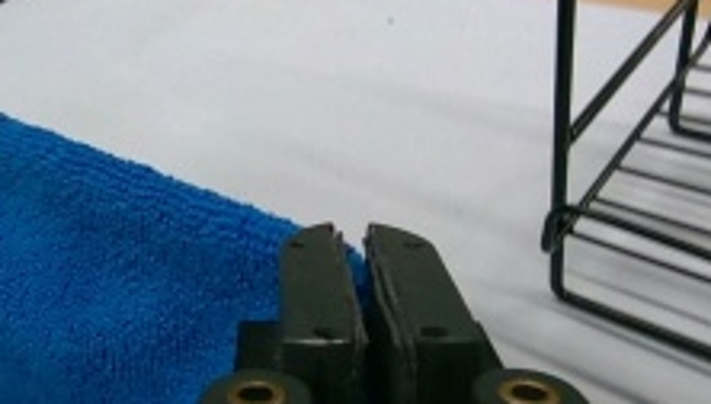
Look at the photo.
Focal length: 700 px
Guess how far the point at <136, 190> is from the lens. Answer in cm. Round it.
about 16 centimetres
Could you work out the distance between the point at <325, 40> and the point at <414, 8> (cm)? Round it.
about 6 centimetres
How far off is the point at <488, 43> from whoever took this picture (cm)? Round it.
about 38 centimetres
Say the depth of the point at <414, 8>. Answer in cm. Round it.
about 43 centimetres
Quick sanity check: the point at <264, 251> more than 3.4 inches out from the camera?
yes
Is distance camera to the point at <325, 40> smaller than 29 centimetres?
no
